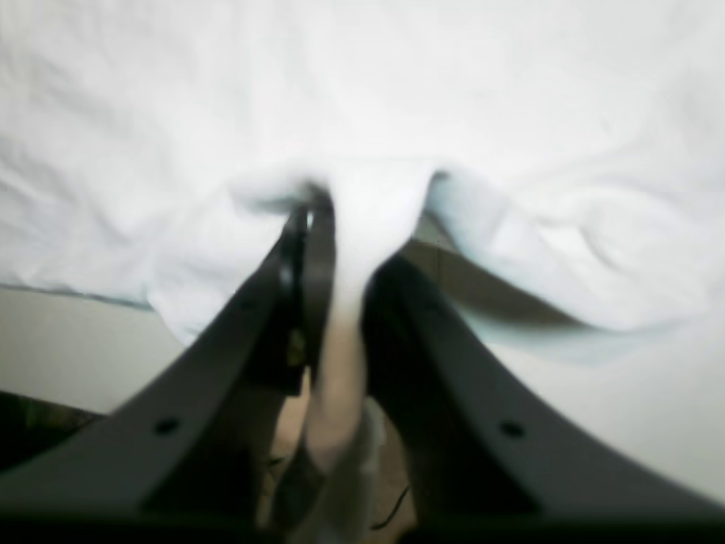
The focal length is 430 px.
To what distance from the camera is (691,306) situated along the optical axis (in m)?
0.160

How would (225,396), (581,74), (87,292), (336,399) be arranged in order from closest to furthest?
(225,396)
(336,399)
(581,74)
(87,292)

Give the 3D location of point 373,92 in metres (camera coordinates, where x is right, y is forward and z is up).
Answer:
(0.005, 0.197, 0.081)

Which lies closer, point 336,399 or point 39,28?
point 336,399

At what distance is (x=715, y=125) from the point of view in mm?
157

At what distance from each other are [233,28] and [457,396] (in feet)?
0.729

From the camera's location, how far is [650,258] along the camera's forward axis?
0.533ft

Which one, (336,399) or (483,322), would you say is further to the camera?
(483,322)

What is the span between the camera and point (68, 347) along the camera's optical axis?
9.85 inches

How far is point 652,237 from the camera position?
6.39 inches

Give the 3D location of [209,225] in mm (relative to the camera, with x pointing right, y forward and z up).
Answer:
(-69, 193, 21)

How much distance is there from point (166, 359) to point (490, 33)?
220 mm

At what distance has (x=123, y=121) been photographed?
23.5cm

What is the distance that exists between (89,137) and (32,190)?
0.053 m

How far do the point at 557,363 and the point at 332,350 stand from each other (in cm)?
11.5

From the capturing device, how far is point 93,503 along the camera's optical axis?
0.044 meters

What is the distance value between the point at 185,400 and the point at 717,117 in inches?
7.55

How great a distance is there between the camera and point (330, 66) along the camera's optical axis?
202 mm

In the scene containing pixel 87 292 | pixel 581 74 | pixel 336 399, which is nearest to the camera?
pixel 336 399

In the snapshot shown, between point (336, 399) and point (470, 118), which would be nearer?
point (336, 399)

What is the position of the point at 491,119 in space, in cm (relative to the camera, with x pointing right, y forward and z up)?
(5.3, 18.3, 6.3)

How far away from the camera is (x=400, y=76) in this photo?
0.195 meters

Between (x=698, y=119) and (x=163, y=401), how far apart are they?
191 millimetres
